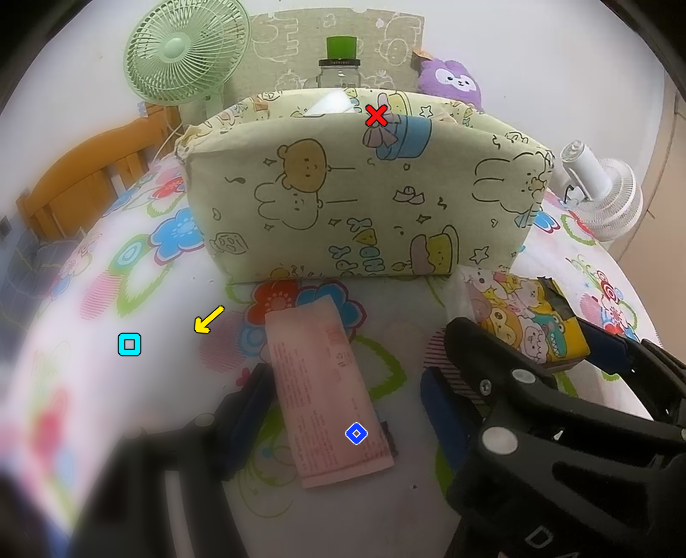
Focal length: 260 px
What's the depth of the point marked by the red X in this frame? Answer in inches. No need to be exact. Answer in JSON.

{"result_in": 3}

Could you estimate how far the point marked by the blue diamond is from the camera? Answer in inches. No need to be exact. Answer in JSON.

{"result_in": 4}

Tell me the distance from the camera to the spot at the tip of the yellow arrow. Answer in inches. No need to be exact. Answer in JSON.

{"result_in": 6}

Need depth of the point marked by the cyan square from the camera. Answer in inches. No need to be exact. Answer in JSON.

{"result_in": 5}

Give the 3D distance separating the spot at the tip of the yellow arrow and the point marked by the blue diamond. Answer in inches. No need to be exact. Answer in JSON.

{"result_in": 4}

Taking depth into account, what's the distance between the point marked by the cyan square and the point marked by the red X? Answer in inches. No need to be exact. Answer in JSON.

{"result_in": 8}

